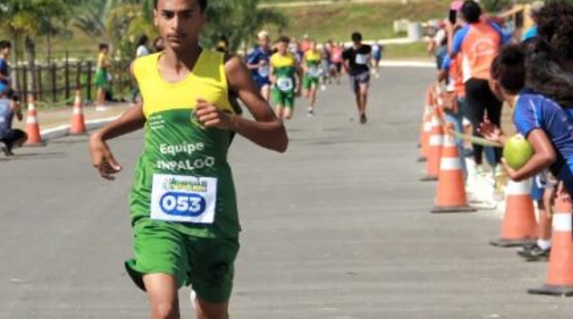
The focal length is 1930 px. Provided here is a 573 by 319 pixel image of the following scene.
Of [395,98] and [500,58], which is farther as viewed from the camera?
[395,98]

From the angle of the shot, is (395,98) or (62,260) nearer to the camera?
(62,260)

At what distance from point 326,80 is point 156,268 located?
58.3 metres

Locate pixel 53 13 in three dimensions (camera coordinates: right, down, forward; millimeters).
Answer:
(-6388, -3993, 52738)

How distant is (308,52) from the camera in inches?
1723

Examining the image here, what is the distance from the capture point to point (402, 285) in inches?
481

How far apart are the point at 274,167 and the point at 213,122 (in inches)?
623

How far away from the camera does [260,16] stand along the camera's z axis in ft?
229

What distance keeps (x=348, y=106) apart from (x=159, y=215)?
34.7m

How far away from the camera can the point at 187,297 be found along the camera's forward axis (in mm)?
11848

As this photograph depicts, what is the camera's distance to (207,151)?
24.6 ft

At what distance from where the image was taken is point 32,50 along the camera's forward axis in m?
50.4

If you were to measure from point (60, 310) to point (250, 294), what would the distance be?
133 centimetres

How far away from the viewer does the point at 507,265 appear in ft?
43.1

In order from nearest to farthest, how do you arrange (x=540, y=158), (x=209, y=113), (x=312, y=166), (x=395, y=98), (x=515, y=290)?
(x=209, y=113), (x=540, y=158), (x=515, y=290), (x=312, y=166), (x=395, y=98)

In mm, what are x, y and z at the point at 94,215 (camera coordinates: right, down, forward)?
(-1694, 492, 17020)

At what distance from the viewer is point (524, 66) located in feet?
31.6

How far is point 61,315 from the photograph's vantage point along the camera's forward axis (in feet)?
35.5

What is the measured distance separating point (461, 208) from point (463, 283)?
15.5 ft

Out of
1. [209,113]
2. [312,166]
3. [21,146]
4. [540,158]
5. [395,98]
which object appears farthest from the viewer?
[395,98]

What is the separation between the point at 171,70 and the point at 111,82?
138ft

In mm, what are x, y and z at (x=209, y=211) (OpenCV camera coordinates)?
(-298, 201, 7504)

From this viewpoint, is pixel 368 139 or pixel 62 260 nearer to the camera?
pixel 62 260
